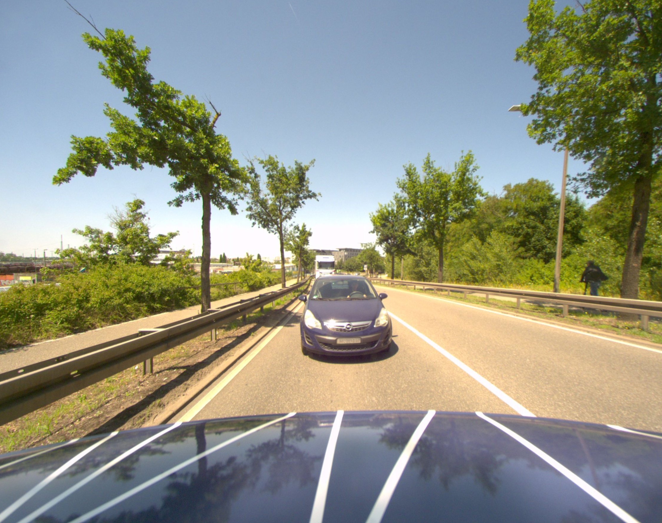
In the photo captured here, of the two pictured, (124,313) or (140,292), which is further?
(140,292)

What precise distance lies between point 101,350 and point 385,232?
85.5 ft

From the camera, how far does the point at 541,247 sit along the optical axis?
2715 centimetres

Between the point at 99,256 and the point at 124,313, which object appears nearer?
the point at 124,313

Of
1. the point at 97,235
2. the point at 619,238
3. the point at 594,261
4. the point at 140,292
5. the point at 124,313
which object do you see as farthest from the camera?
the point at 619,238

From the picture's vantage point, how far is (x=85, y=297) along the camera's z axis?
7505 millimetres

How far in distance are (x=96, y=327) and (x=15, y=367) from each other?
8.43 ft

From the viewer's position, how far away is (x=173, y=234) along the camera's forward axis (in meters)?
14.7

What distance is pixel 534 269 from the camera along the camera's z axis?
2497cm

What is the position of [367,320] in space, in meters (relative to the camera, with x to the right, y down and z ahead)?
(0.66, 1.06, 4.74)

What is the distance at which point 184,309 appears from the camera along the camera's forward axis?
11107 mm

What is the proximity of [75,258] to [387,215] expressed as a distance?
2574 cm

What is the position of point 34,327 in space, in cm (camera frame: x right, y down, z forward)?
(-647, 145, 611)

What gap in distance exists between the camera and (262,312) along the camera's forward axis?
31.8 feet

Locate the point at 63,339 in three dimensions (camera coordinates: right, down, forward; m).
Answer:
(-6.06, 1.80, 6.32)

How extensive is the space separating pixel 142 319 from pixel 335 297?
6.38 m

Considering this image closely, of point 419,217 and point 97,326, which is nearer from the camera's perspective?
point 97,326

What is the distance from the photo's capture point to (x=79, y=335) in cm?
669

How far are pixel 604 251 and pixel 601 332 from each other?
10474mm

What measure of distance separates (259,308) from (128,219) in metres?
9.49

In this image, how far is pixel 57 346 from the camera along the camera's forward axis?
5924mm

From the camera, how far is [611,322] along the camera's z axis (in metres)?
7.15

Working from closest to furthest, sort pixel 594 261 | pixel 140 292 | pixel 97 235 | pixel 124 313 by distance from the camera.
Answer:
pixel 124 313, pixel 140 292, pixel 97 235, pixel 594 261
